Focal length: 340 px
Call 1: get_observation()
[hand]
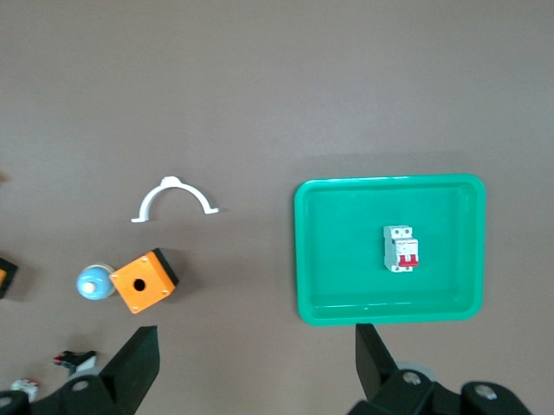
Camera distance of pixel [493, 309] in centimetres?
Roughly 62.8 cm

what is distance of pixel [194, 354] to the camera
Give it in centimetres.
Roughly 63.5 cm

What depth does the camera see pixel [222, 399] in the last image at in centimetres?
Roughly 64.5 cm

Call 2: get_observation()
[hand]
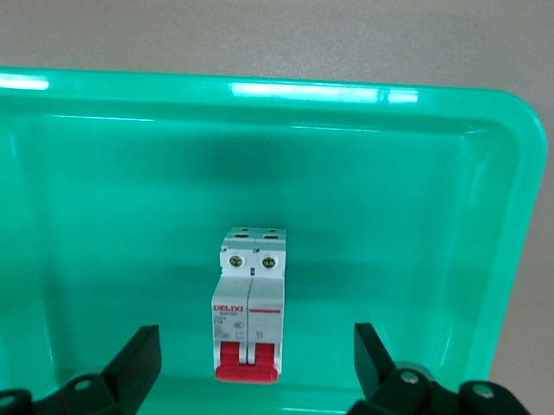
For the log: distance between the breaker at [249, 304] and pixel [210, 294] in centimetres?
Roughly 8.1 cm

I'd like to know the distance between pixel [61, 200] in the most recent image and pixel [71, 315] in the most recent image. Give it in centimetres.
Roughly 8.8 cm

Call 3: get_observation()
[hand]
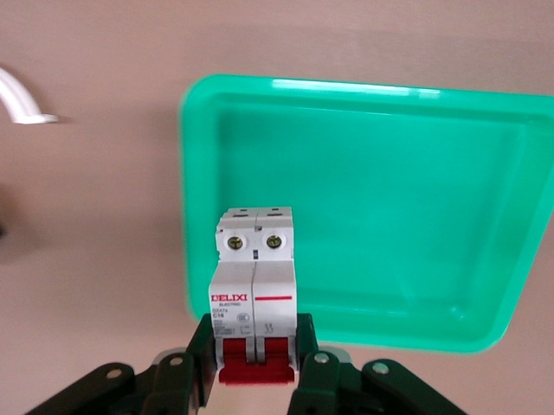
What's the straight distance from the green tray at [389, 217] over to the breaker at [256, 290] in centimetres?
Roughly 23.3 cm

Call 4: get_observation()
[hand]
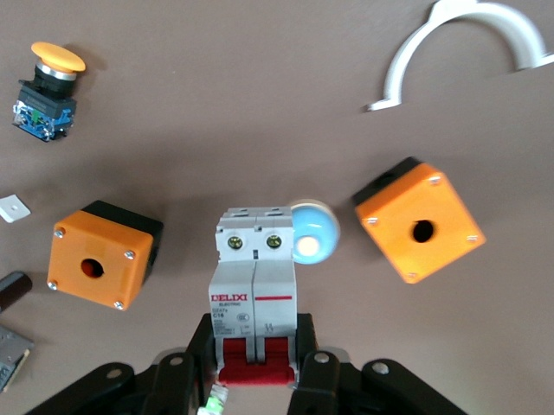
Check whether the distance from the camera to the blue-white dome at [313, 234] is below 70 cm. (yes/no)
Yes

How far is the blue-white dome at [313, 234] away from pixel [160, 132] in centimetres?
Roughly 17.6 cm

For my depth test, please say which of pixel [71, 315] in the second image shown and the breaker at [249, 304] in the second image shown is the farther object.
Pixel [71, 315] in the second image shown

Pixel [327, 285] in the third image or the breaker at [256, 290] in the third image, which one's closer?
The breaker at [256, 290] in the third image

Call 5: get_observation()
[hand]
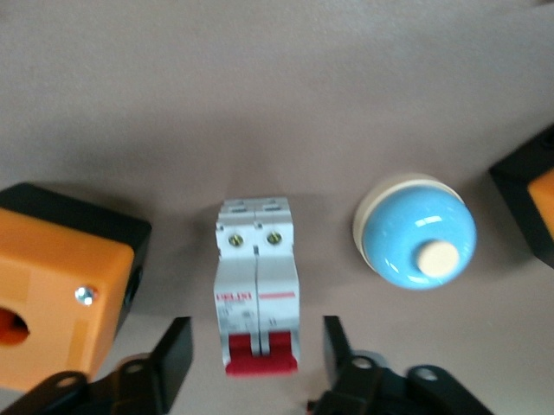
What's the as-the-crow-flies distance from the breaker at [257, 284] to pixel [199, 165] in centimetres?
Roughly 7.9 cm

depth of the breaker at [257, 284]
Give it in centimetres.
Roughly 14.2 cm

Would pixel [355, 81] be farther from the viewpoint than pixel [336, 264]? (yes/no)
No

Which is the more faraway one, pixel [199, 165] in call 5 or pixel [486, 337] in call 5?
Pixel [486, 337] in call 5

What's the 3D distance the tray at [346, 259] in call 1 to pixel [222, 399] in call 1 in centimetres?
Roughly 36.3 cm

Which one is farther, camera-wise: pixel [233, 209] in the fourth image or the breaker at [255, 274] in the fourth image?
Pixel [233, 209] in the fourth image

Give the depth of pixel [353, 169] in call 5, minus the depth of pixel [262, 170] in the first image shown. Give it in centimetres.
-40.9 cm

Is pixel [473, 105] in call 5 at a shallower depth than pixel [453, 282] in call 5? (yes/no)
Yes

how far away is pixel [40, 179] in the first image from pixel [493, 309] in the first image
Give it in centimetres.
Roughly 87.2 cm

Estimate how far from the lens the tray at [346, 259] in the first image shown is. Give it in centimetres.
Roughly 61.6 cm

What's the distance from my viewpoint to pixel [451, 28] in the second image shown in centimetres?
Roughly 18.6 cm

